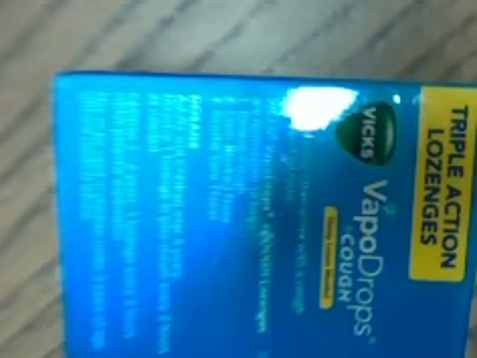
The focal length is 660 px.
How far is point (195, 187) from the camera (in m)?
0.12
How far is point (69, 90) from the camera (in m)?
0.12
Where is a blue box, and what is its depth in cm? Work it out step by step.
Location: (269, 199)
Edge pixels: (66, 334), (464, 346)
Apparent size = √((464 - 66)² + (346 - 334)²) = 398 px
Physical size ≈ 7.7 cm
Depth = focal length × physical size / apparent size = 660 × 7.7 / 398 = 12.8 cm
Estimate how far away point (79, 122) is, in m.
0.12
